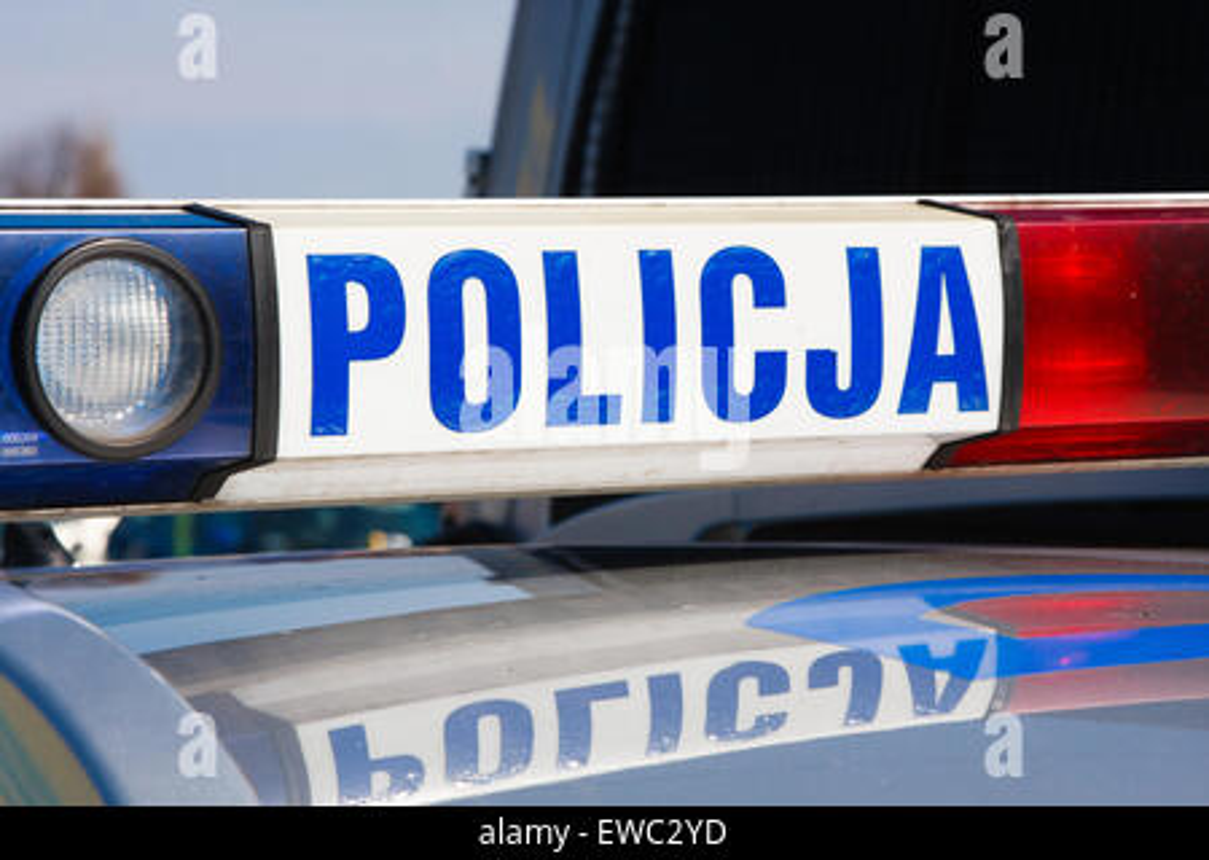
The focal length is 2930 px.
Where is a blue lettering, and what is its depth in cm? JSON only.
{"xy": [339, 334], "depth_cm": 143.0}
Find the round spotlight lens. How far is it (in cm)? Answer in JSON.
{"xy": [119, 350], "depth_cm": 139.2}
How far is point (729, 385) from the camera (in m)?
1.484
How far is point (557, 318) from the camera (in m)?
1.451
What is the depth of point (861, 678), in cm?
138.7
